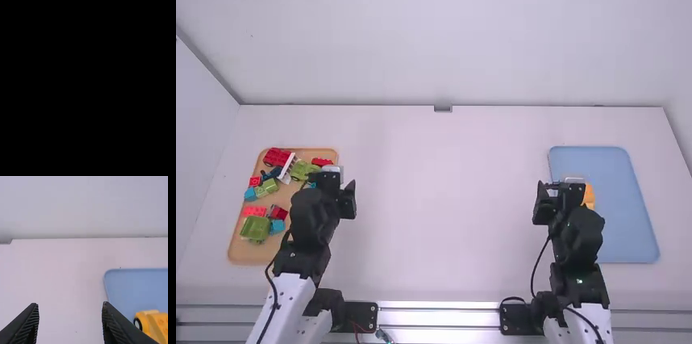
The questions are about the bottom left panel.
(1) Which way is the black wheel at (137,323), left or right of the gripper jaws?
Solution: right
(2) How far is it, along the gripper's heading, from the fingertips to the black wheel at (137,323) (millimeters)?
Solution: 138mm
